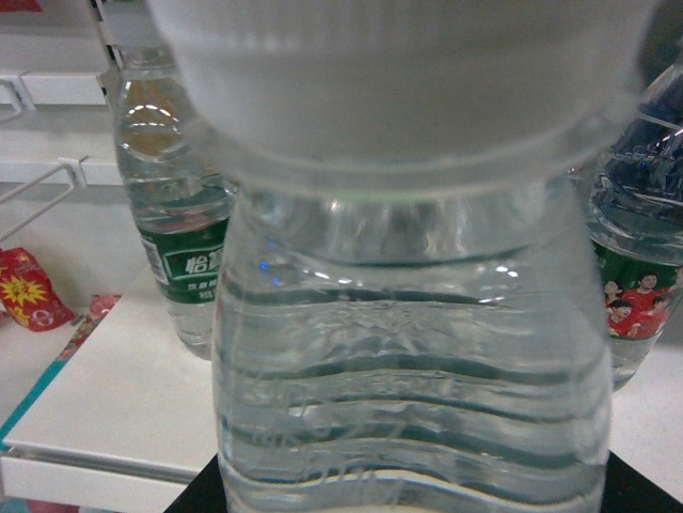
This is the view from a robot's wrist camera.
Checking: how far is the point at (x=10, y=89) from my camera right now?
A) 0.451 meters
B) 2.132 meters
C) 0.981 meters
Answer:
A)
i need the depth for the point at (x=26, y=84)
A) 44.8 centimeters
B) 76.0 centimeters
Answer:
A)
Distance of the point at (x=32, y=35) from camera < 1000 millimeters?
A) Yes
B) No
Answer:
A)
